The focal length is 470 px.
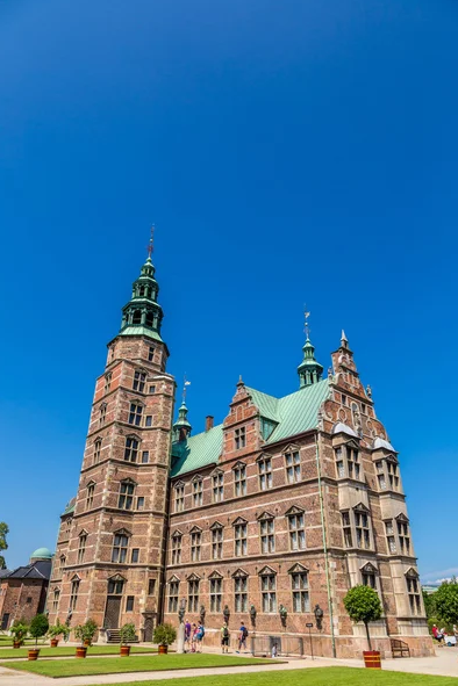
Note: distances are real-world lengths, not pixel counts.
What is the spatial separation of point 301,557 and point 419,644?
918 cm

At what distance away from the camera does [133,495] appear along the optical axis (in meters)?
44.2

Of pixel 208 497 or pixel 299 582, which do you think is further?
pixel 208 497

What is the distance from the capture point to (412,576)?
3232 centimetres

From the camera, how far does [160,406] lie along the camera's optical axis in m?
47.9

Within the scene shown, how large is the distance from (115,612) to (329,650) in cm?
2010

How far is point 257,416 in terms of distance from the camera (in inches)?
1487

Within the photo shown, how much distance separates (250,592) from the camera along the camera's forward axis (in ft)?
109

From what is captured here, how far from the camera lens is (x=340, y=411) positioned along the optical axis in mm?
35304

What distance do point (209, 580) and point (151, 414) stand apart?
54.9ft

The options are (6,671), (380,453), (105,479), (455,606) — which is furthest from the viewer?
(105,479)

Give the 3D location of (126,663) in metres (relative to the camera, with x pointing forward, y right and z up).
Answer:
(20.79, -4.52, -14.11)

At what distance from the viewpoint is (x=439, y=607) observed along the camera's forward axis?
1012 inches

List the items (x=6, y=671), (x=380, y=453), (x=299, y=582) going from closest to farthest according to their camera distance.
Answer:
(x=6, y=671) → (x=299, y=582) → (x=380, y=453)

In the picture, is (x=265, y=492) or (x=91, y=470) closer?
(x=265, y=492)

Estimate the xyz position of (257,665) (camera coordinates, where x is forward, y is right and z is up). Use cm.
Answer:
(2168, 130, -1481)

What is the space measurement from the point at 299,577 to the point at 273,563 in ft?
8.11

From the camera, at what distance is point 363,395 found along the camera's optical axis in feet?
127

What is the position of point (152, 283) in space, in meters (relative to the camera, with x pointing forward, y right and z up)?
(54.66, -8.80, 6.79)

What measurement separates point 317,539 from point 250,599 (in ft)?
25.1

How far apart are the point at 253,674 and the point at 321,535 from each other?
508 inches

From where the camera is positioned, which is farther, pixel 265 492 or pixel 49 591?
pixel 49 591

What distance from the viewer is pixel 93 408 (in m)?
50.7
